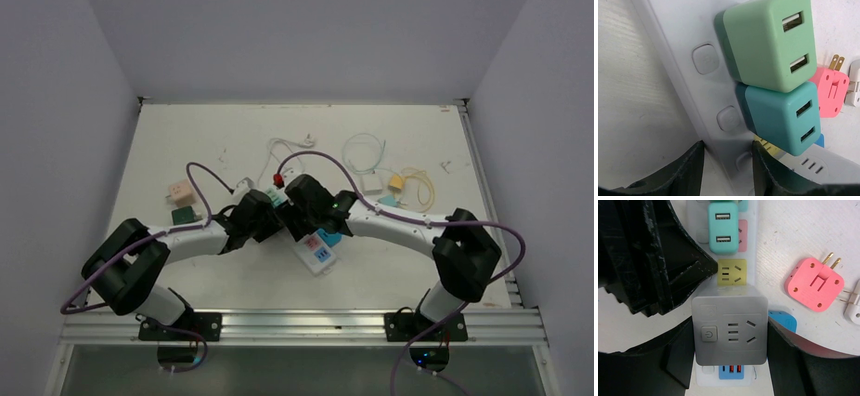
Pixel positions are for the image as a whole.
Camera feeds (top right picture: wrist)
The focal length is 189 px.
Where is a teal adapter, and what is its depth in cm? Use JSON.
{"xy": [784, 117], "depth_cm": 9.2}
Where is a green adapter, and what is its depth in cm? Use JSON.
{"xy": [774, 42], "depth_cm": 7.7}
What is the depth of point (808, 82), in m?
0.097
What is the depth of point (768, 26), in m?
0.075
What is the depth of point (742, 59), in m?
0.099
